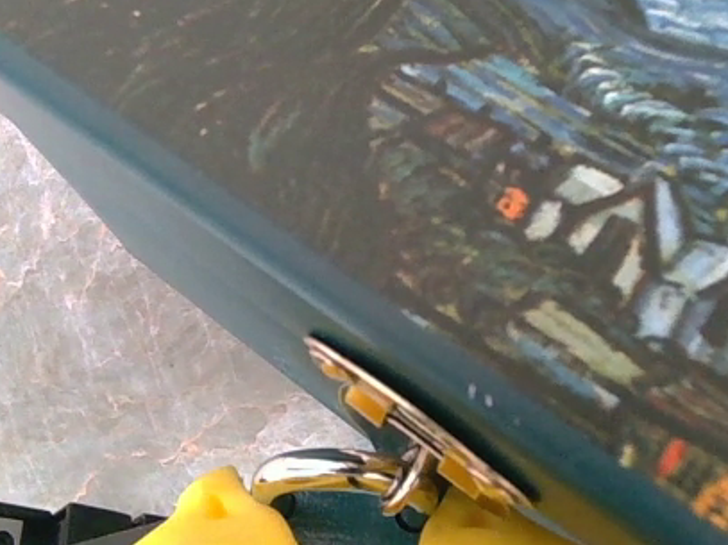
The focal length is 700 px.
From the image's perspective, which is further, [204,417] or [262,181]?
[204,417]

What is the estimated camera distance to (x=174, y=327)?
0.314 m

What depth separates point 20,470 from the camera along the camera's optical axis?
431 millimetres

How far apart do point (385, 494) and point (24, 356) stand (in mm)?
380

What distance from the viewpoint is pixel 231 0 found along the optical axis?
0.065 meters

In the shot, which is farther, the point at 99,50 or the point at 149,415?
the point at 149,415

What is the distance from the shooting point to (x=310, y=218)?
2.24 inches

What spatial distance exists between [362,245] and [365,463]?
36 mm

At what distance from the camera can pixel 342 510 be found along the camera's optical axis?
8.5 cm

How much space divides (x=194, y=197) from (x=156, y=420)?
0.974 feet

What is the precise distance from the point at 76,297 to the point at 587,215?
348mm

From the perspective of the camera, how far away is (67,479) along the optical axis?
0.397 metres

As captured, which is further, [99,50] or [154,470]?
[154,470]

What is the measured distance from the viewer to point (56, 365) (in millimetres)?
383

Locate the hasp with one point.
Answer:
[412,436]

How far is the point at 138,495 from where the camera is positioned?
1.165ft

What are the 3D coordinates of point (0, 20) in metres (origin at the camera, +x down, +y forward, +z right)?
(-0.025, 0.069, -0.036)

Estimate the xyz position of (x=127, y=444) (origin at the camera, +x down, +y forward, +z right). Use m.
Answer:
(0.086, 0.353, -0.118)
